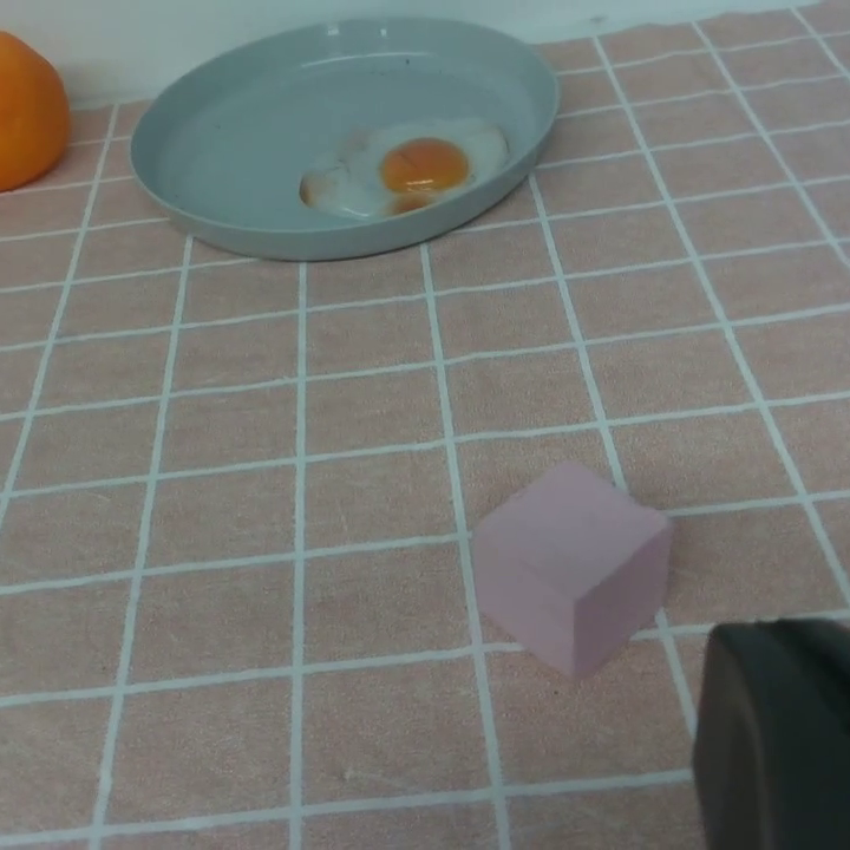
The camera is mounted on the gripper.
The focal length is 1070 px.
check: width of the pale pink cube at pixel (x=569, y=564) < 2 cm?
No.

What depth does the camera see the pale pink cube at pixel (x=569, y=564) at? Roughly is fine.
Approximately 0.25 m.

